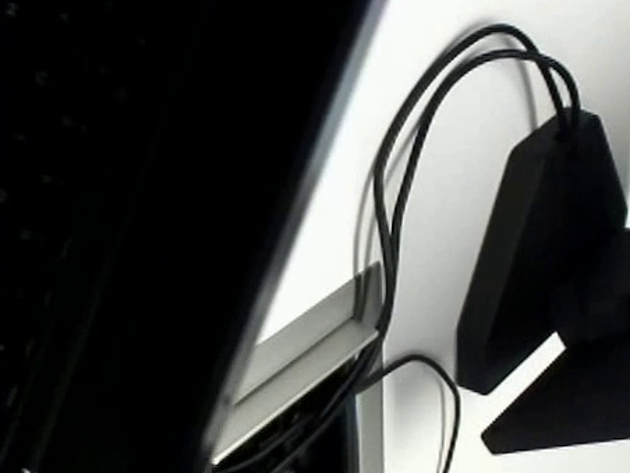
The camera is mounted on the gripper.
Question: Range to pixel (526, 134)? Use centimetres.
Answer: Pixel (526, 134) lies at roughly 59.7 centimetres from the camera.

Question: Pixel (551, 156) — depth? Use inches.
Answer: The camera sees pixel (551, 156) at a depth of 23.4 inches.

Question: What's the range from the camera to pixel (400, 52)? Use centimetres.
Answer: Pixel (400, 52) has a depth from the camera of 47.5 centimetres.

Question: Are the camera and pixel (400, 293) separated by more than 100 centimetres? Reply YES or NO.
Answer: NO

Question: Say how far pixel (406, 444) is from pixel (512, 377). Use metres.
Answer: The distance separating pixel (406, 444) and pixel (512, 377) is roughly 0.121 metres.

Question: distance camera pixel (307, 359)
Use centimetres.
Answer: Pixel (307, 359) has a depth from the camera of 48.8 centimetres.

